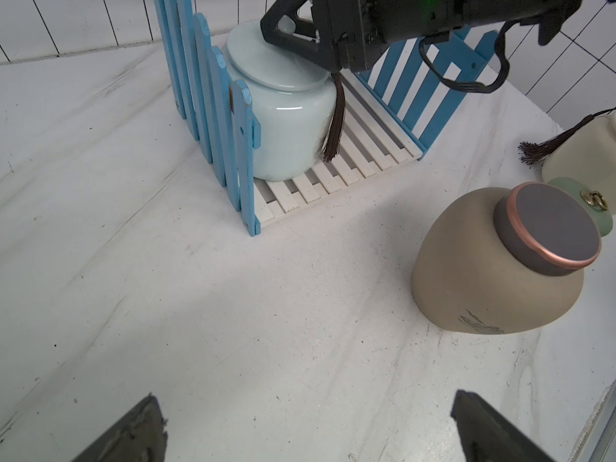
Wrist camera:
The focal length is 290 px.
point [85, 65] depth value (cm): 38.8
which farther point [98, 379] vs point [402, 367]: point [402, 367]
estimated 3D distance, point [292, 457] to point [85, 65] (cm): 49.6
